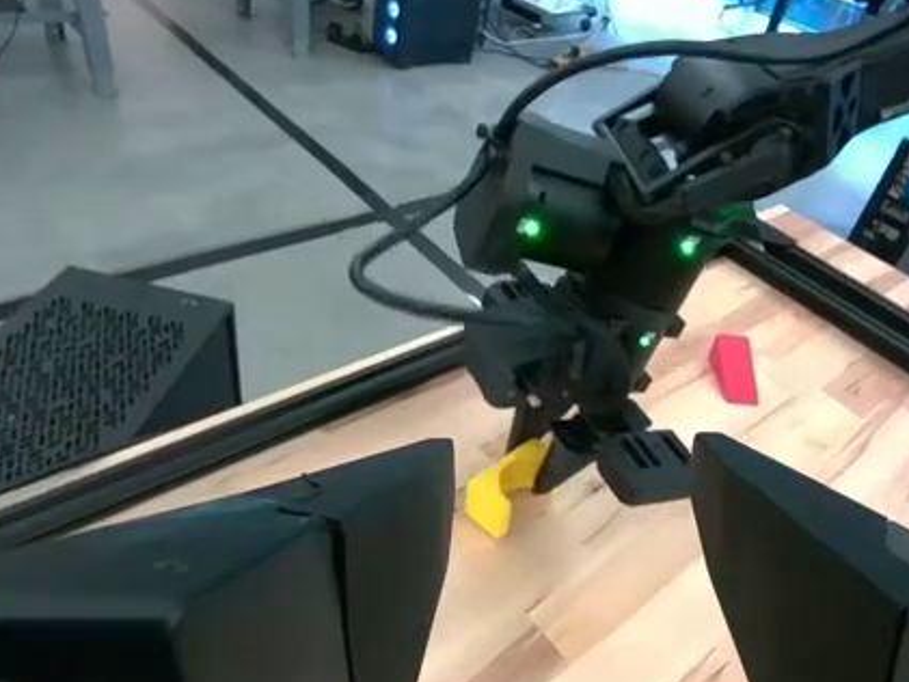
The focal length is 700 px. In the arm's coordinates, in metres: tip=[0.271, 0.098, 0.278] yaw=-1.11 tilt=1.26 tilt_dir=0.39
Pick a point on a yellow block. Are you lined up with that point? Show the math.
Yellow block: at (510, 478)
Where the gripper would land, going straight down: below the picture
Gap right in the picture ≈ 0.049 m
Gap up in the picture ≈ 0.230 m
Picture right, in the arm's axes = (cos(yaw), sin(yaw)) = (cos(-1.11), sin(-1.11)) = (0.445, -0.896)
Picture up, in the arm's axes = (-sin(yaw), cos(yaw)) = (0.896, 0.445)
Move = gap right * picture right + gap up * picture up = 0.049 * (0.445, -0.896) + 0.230 * (0.896, 0.445) = (0.228, 0.058) m
Goal = tip + move = (0.271, 0.098) + (0.228, 0.058) = (0.499, 0.156) m
Distance to move = sqrt(0.228^2 + 0.058^2) = 0.235 m
Lined up (within 0.02 m)? 0.235 >= 0.02, so no
